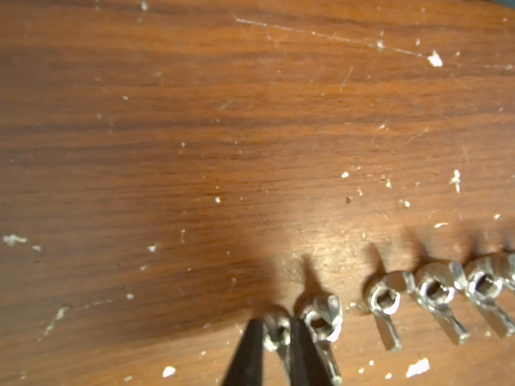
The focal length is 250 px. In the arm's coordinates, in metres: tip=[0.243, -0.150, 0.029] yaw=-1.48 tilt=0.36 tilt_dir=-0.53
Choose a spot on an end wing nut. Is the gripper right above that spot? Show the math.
End wing nut: at (277, 331)
Going straight down, the gripper lands at: (267, 302)
Error right in the image ≈ 0.003 m
Error up in the image ≈ -0.010 m
Image right, in the arm's axes = (cos(yaw), sin(yaw)) = (cos(-1.48), sin(-1.48)) = (0.091, -0.996)
Image up, in the arm's axes = (-sin(yaw), cos(yaw)) = (0.996, 0.091)
Move = error right * image right + error up * image up = 0.003 * (0.091, -0.996) + (-0.010) * (0.996, 0.091) = (-0.010, -0.004) m
Target = tip + move = (0.243, -0.150) + (-0.010, -0.004) = (0.233, -0.154) m
Length of the move = sqrt((-0.010)^2 + (-0.004)^2) = 0.011 m
Lined up (within 0.02 m)? 0.011 < 0.02, so yes
